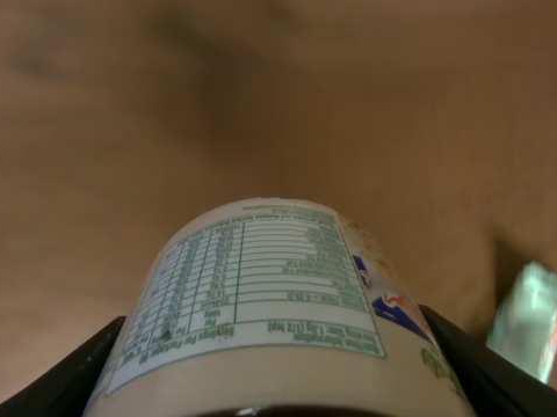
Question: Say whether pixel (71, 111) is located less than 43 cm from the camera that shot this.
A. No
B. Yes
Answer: B. Yes

